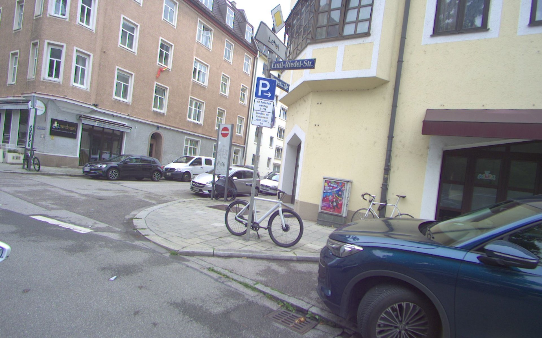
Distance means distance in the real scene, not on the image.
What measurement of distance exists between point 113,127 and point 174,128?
17.1 feet

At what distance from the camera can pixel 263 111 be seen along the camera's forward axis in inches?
222

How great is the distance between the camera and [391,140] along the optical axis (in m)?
7.25

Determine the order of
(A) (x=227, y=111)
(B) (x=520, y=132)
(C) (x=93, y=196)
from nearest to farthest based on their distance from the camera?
(B) (x=520, y=132) → (C) (x=93, y=196) → (A) (x=227, y=111)

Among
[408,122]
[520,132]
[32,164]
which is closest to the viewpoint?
[520,132]

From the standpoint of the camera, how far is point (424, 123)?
6.38m

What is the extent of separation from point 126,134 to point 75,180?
8.09 metres

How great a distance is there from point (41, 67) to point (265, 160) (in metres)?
24.5

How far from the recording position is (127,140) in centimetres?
1992

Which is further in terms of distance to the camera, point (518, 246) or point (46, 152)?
point (46, 152)

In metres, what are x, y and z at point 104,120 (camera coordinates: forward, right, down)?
(18.50, -11.12, -3.57)

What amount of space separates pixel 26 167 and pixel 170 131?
398 inches

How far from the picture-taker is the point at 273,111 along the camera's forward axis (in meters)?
5.65

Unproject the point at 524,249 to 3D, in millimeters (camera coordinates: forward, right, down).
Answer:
(2031, 1839, 515)

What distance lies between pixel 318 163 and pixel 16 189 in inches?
360

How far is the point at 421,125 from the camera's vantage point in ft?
23.2

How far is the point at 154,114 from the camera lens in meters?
21.5

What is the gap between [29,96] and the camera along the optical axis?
15.6 metres

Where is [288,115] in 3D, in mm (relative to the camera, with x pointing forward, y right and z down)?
(10891, 616, -2288)

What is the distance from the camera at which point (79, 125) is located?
56.1 feet

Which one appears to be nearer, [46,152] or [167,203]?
[167,203]

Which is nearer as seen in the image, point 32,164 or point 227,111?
point 32,164

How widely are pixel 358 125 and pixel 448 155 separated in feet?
7.70
